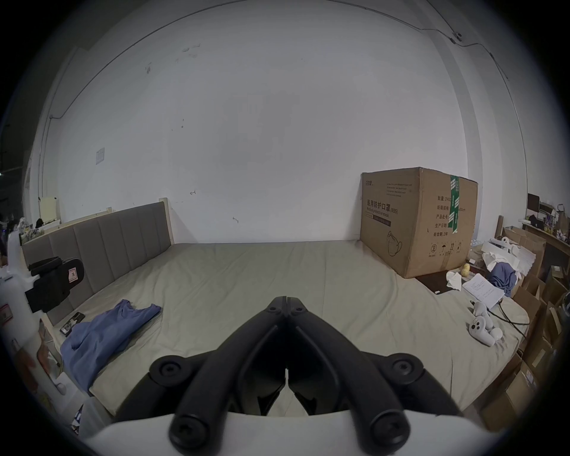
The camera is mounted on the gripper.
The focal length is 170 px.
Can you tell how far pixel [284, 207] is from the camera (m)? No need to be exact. Estimated at 1.16 meters.
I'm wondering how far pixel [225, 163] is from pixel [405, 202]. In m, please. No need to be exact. Looks like 1.12 meters.
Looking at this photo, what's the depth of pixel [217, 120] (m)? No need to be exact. It's about 1.00 meters away.
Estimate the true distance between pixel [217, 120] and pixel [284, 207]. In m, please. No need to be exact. Around 0.81 meters.
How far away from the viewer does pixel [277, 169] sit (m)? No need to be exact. Maybe 1.10 meters.
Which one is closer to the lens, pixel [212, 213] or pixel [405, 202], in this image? Pixel [405, 202] is closer.
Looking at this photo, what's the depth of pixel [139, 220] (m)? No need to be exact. 0.83 meters or so.
